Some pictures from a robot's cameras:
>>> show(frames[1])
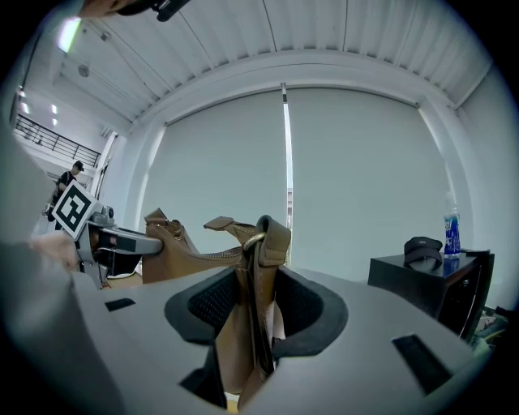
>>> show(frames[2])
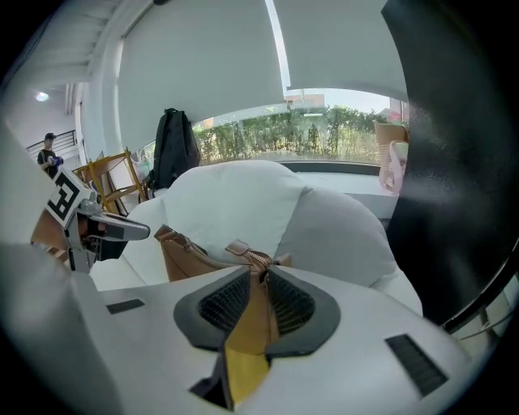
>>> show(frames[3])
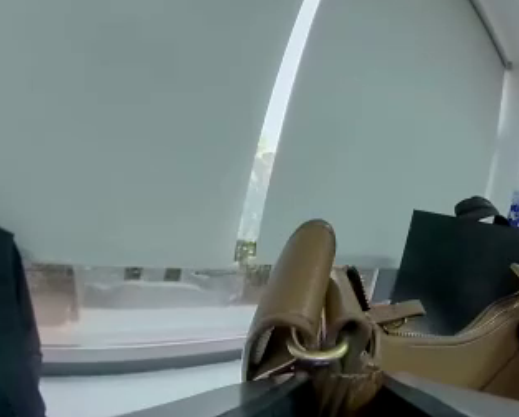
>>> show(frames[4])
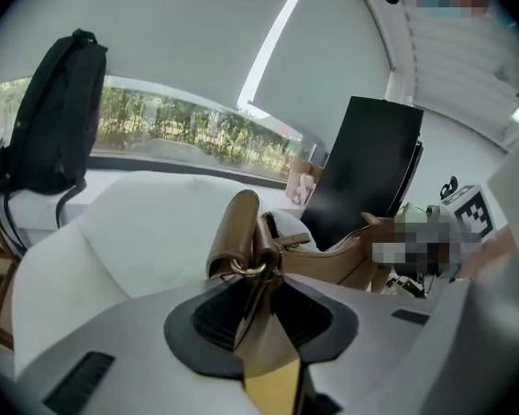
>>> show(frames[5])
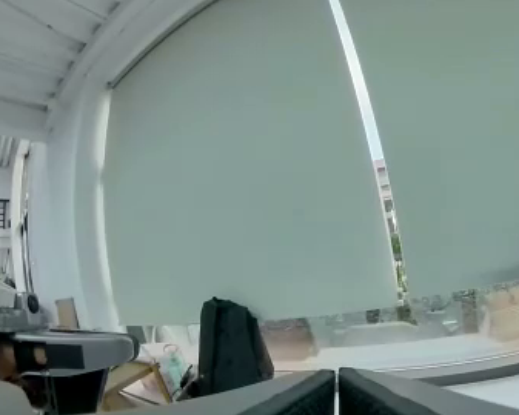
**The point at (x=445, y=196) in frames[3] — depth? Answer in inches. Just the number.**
44.2

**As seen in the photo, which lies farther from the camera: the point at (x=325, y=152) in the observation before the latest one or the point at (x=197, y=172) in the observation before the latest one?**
point at (x=325, y=152) in the observation before the latest one

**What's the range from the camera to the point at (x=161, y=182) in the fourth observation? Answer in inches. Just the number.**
10.0

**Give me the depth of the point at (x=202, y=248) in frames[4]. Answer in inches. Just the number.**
11.6

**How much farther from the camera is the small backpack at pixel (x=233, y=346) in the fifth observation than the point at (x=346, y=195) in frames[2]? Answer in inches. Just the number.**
22.0

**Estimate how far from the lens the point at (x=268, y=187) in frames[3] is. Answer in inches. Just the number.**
28.4

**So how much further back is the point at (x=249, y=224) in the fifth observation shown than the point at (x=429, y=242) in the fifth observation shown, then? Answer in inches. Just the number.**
14.2

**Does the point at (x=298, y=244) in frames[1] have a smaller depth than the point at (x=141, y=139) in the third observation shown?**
No

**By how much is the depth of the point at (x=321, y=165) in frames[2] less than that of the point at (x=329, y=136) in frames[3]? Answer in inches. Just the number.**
7.1

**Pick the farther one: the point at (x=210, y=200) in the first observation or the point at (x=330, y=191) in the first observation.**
point at (x=210, y=200) in the first observation

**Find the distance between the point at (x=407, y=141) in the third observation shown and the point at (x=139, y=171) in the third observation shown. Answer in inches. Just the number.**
38.3

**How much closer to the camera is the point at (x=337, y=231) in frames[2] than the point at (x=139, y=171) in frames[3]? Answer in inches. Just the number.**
15.8

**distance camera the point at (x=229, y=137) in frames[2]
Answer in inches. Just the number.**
29.5

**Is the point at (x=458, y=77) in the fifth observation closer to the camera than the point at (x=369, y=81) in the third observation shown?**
Yes

